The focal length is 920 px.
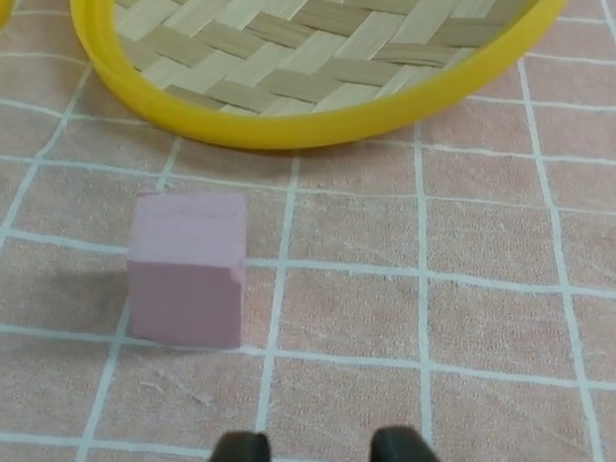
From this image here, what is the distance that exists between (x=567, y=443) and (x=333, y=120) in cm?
14.4

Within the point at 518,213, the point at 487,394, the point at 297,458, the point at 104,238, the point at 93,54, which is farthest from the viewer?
the point at 93,54

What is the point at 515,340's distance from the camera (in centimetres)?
29.3

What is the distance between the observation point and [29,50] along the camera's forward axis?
16.03 inches

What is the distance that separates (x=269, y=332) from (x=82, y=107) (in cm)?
14.5

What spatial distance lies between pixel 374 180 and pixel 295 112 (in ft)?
0.137

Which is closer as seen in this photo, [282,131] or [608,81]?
[282,131]

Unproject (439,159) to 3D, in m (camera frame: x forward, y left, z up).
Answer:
(0.364, -0.052, 0.028)

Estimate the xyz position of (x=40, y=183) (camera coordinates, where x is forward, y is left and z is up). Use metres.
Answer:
(0.337, 0.099, 0.018)

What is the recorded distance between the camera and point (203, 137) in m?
0.357

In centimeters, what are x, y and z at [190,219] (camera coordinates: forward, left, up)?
(27.5, 3.5, 0.3)

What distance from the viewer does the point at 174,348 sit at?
28.1cm

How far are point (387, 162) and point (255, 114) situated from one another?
56 millimetres

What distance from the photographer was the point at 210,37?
1.344 ft

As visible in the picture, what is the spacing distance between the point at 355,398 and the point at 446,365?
1.25 inches

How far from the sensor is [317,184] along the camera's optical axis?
0.345 metres

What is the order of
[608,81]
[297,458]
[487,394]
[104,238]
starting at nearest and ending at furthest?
[297,458] < [487,394] < [104,238] < [608,81]

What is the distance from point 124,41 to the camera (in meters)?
0.408

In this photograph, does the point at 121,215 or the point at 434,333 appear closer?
the point at 434,333

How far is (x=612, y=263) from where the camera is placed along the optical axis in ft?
1.060

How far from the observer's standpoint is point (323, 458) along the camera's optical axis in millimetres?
254

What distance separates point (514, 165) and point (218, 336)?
0.148 meters

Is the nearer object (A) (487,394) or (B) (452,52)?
(A) (487,394)
